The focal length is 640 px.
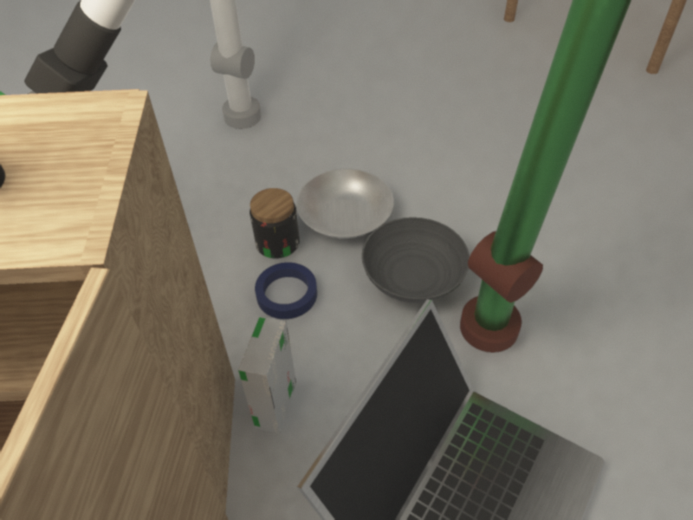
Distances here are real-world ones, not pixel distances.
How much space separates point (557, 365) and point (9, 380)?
759 millimetres

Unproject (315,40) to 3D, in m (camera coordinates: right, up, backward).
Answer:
(-0.077, 0.553, -1.622)

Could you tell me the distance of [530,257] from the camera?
89.3 cm

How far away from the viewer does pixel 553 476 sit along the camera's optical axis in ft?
2.873

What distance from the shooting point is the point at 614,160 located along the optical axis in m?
1.305

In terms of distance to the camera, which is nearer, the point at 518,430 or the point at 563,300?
the point at 518,430

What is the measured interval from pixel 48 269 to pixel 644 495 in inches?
31.47

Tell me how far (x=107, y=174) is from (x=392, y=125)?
37.30 inches

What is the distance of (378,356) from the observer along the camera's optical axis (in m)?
1.018

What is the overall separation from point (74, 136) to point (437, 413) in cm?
59.0

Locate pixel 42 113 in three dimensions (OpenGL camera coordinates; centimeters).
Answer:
(-27.2, 13.2, -57.8)

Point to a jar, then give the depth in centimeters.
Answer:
(275, 223), 108.5 centimeters

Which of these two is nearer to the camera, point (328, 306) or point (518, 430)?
point (518, 430)

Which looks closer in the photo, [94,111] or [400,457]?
[94,111]

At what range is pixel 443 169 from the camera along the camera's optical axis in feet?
4.262

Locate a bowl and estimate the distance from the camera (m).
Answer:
(345, 203), 1.237 m

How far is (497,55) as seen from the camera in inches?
61.46

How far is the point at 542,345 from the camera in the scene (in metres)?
1.025

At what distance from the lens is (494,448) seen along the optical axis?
903 millimetres
